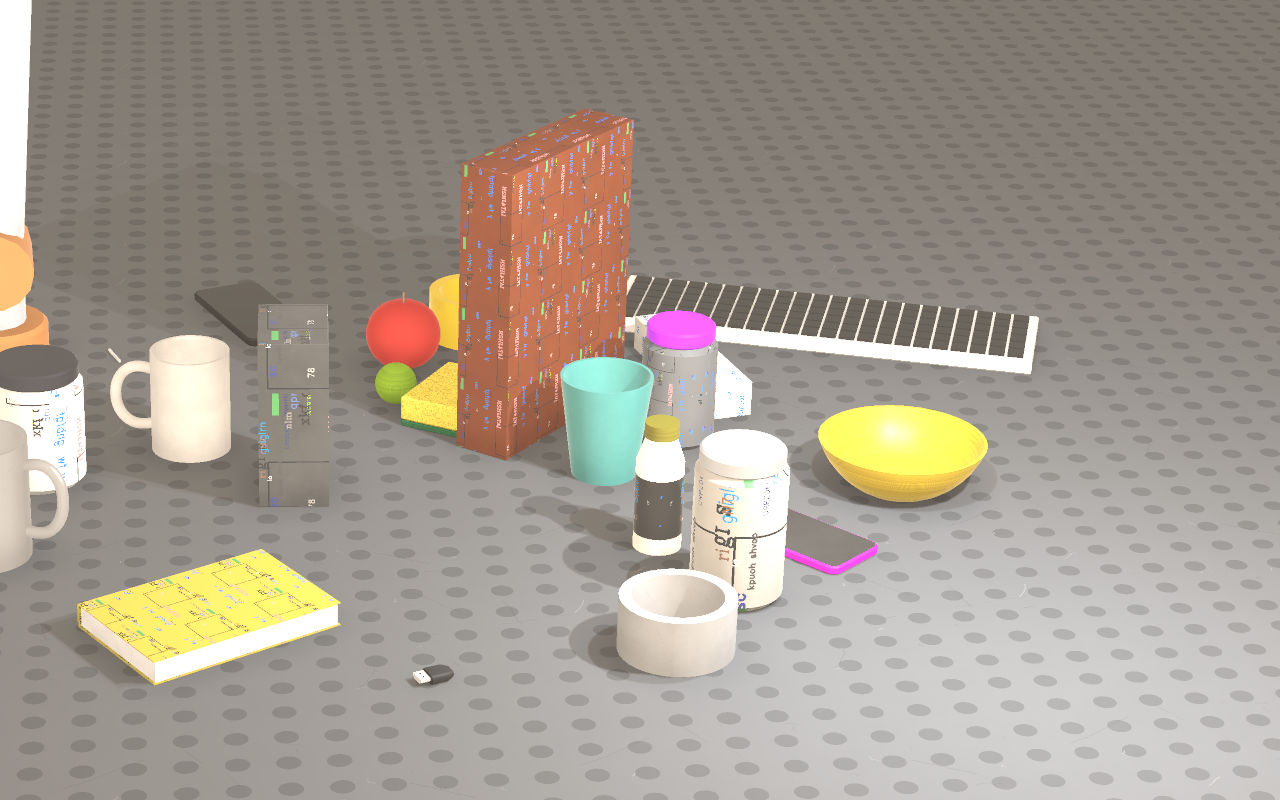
The depth of the book located at [208, 616] is 7.7 ft.
Seen from the camera, pixel [450, 646] lies at a depth of 7.8 ft.
From the lens, the plug located at [434, 674] is about 7.6 ft away.
Pixel [245, 312] sits 9.8 ft from the camera.
In camera coordinates, pixel [80, 392] has a depth of 8.5 ft.
From the viewpoint of this photo, the jar located at [741, 513] is 7.9 ft away.
Taking depth into account, the book located at [208, 616] and the jar located at [741, 513] are 1.4 ft apart.
In this image, the depth of the box located at [539, 274] is roughly 8.8 ft.
